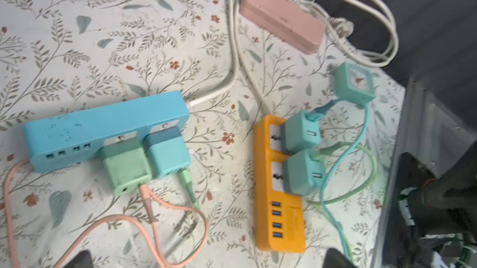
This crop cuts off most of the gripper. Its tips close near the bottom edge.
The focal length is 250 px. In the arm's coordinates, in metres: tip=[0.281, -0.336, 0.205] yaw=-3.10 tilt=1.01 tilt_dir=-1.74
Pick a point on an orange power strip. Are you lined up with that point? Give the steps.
Orange power strip: pixel (279, 207)
Where the gripper would land if lowered vertically: (147, 266)
Offset right in the image ≈ 0.142 m
Offset up in the image ≈ 0.056 m
Image right, in the arm's axes = (cos(yaw), sin(yaw)) = (cos(-3.10), sin(-3.10)) = (-0.999, -0.042)
Image up, in the arm's axes = (-sin(yaw), cos(yaw)) = (0.042, -0.999)
Move = offset right × image right + offset up × image up = 0.142 × (-0.999, -0.042) + 0.056 × (0.042, -0.999) = (-0.140, -0.062) m
Goal = tip + move = (0.281, -0.336) + (-0.140, -0.062) = (0.141, -0.398) m
Length of the move = √((-0.140)² + (-0.062)²) = 0.153 m
Lined up (within 0.02 m)? 0.153 ≥ 0.02, so no
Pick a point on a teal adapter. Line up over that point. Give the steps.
Teal adapter: pixel (304, 174)
Where the gripper would land if lowered vertically: (147, 266)
Offset right in the image ≈ 0.153 m
Offset up in the image ≈ 0.082 m
Image right, in the arm's axes = (cos(yaw), sin(yaw)) = (cos(-3.10), sin(-3.10)) = (-0.999, -0.042)
Image up, in the arm's axes = (-sin(yaw), cos(yaw)) = (0.042, -0.999)
Move = offset right × image right + offset up × image up = 0.153 × (-0.999, -0.042) + 0.082 × (0.042, -0.999) = (-0.149, -0.088) m
Goal = tip + move = (0.281, -0.336) + (-0.149, -0.088) = (0.132, -0.424) m
Length of the move = √((-0.149)² + (-0.088)²) = 0.173 m
Already lined up (within 0.02 m)? 0.173 ≥ 0.02, so no
